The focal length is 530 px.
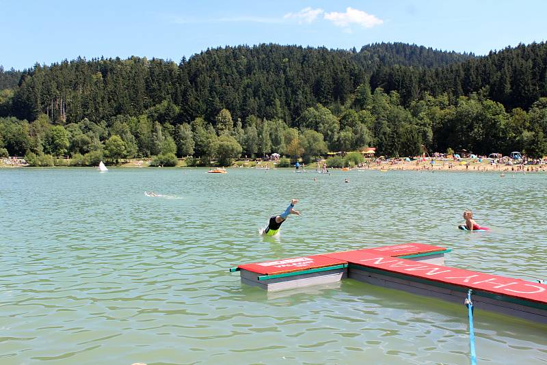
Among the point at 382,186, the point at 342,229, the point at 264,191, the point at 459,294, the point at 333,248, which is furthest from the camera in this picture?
the point at 382,186

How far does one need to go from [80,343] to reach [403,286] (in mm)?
7482

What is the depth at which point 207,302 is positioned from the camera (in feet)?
40.8

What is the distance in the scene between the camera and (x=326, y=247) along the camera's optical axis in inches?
769

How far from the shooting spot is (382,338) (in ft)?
33.3

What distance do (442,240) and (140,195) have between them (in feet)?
103

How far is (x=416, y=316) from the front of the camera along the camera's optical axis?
37.4 ft

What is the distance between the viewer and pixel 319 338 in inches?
400

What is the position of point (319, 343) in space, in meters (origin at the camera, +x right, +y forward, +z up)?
(0.86, 9.88, -3.00)

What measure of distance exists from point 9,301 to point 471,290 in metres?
10.5

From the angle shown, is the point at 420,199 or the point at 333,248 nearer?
the point at 333,248

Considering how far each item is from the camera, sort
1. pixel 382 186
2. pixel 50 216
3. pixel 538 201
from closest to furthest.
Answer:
pixel 50 216 < pixel 538 201 < pixel 382 186

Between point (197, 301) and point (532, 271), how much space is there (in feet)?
32.1

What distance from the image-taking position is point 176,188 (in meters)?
58.2

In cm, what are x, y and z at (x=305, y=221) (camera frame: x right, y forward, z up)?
(167, 2797, -203)

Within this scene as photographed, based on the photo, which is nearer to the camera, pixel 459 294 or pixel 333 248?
pixel 459 294

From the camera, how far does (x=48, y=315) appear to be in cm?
1148

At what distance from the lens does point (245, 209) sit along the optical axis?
33.9 m

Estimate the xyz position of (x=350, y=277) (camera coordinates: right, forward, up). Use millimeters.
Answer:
(2085, 14398, -2567)

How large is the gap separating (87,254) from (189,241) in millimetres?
4123

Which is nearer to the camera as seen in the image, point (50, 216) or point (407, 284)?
point (407, 284)

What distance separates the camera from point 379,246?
20.0m

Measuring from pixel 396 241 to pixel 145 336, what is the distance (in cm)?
1308
